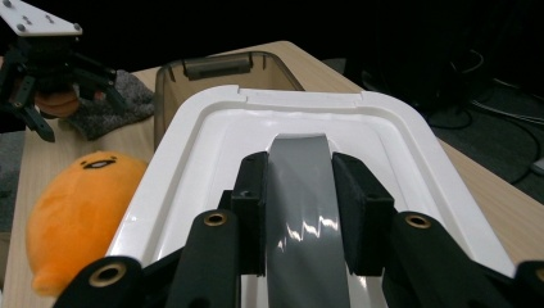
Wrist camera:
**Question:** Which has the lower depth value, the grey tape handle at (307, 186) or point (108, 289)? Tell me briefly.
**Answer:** Point (108, 289) is closest.

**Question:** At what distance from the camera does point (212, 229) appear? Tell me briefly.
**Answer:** Looks like 2.5 inches.

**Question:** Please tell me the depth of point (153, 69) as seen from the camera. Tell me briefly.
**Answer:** Somewhere near 25.2 inches.

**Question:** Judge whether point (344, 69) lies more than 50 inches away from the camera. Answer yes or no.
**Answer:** yes

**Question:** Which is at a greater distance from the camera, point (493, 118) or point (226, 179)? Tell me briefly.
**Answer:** I'd go with point (493, 118).

